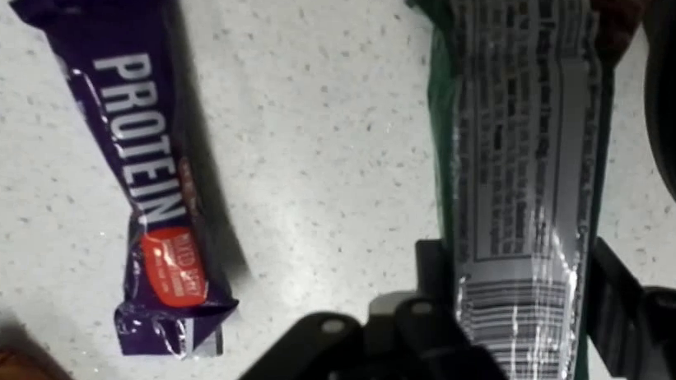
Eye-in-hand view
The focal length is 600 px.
* **the purple PROTEIN bar at (132,128) camera range:** 8.3 inches
* **the spot at pixel (95,108) camera range:** 8.3 inches
* **the spot at pixel (173,329) camera range:** 9.6 inches
* **the spot at pixel (564,90) camera range:** 5.1 inches
* **the spot at pixel (139,2) camera range:** 8.1 inches
* **the spot at pixel (536,201) camera range:** 5.4 inches
* **camera depth of the spot at pixel (72,345):** 11.0 inches
* **the spot at pixel (286,323) depth (from camera):** 10.6 inches
